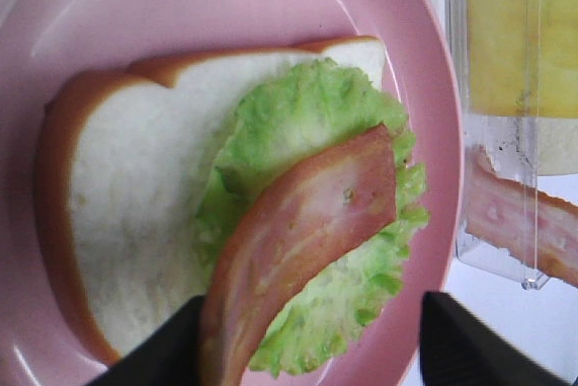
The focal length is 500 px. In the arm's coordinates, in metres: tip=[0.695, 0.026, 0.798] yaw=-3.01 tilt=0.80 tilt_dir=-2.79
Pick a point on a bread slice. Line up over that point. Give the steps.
Bread slice: pixel (124, 144)
Spot straight below the gripper: (262, 304)
Gap right in the image: about -0.023 m
Gap up in the image: about 0.041 m
Image right, in the arm's axes = (cos(yaw), sin(yaw)) = (cos(-3.01), sin(-3.01)) = (-0.991, -0.131)
Image up, in the arm's axes = (-sin(yaw), cos(yaw)) = (0.131, -0.991)
Move = gap right * image right + gap up * image up = -0.023 * (-0.991, -0.131) + 0.041 * (0.131, -0.991) = (0.028, -0.038) m
New position = tip + move = (0.695, 0.026) + (0.028, -0.038) = (0.723, -0.012) m
Length of the move = sqrt(0.028^2 + (-0.038)^2) = 0.047 m
Lined up before moving (within 0.02 m)? 0.047 >= 0.02, so no
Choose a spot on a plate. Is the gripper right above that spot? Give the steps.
Plate: pixel (59, 26)
Spot straight below the gripper: (262, 304)
Gap right in the image: about -0.031 m
Gap up in the image: about 0.071 m
Image right, in the arm's axes = (cos(yaw), sin(yaw)) = (cos(-3.01), sin(-3.01)) = (-0.991, -0.131)
Image up, in the arm's axes = (-sin(yaw), cos(yaw)) = (0.131, -0.991)
Move = gap right * image right + gap up * image up = -0.031 * (-0.991, -0.131) + 0.071 * (0.131, -0.991) = (0.040, -0.066) m
New position = tip + move = (0.695, 0.026) + (0.040, -0.066) = (0.735, -0.040) m
Length of the move = sqrt(0.040^2 + (-0.066)^2) = 0.077 m
Lined up (within 0.02 m)? 0.077 >= 0.02, so no
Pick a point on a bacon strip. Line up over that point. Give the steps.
Bacon strip: pixel (326, 205)
Spot straight below the gripper: (262, 304)
Gap right in the image: about 0.043 m
Gap up in the image: about 0.019 m
Image right, in the arm's axes = (cos(yaw), sin(yaw)) = (cos(-3.01), sin(-3.01)) = (-0.991, -0.131)
Image up, in the arm's axes = (-sin(yaw), cos(yaw)) = (0.131, -0.991)
Move = gap right * image right + gap up * image up = 0.043 * (-0.991, -0.131) + 0.019 * (0.131, -0.991) = (-0.040, -0.024) m
New position = tip + move = (0.695, 0.026) + (-0.040, -0.024) = (0.655, 0.002) m
Length of the move = sqrt((-0.040)^2 + (-0.024)^2) = 0.047 m
Lined up before moving (within 0.02 m)? 0.047 >= 0.02, so no
